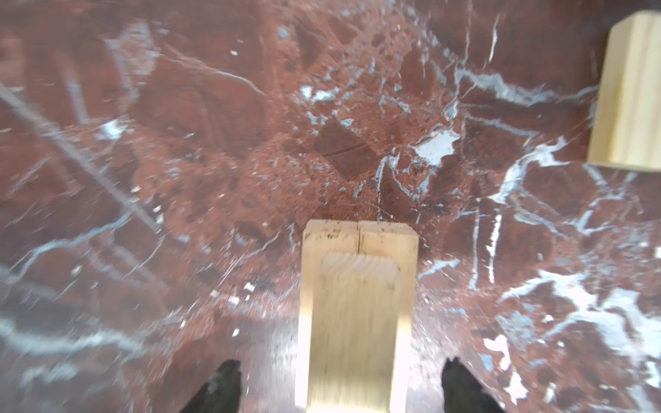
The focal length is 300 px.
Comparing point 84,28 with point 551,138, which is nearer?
point 551,138

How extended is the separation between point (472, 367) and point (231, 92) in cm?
18.6

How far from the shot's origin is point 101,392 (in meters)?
0.185

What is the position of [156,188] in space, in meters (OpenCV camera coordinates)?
(-0.096, -0.010, 0.170)

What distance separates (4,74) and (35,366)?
16.1 centimetres

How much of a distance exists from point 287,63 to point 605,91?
0.499 ft

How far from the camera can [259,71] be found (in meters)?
0.158

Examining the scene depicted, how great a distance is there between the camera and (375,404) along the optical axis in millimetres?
104

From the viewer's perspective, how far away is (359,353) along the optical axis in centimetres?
10.3

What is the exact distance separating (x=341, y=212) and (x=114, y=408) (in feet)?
0.570

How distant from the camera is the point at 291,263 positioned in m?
0.165

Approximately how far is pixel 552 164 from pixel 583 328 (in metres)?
0.079

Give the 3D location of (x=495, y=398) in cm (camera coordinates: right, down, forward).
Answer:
(8.7, 9.4, 15.9)

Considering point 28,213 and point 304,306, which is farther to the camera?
point 28,213

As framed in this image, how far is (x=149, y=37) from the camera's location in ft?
0.536

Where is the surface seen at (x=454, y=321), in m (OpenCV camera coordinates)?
(0.065, 0.056, 0.158)

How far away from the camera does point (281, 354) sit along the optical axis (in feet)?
0.558

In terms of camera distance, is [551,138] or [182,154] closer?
[551,138]

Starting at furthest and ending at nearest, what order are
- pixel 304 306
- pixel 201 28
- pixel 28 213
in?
pixel 28 213, pixel 201 28, pixel 304 306

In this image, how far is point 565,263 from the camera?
0.491 ft

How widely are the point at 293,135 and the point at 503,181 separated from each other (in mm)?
109

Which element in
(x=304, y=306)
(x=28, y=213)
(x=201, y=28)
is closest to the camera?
(x=304, y=306)

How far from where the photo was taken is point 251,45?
158 mm
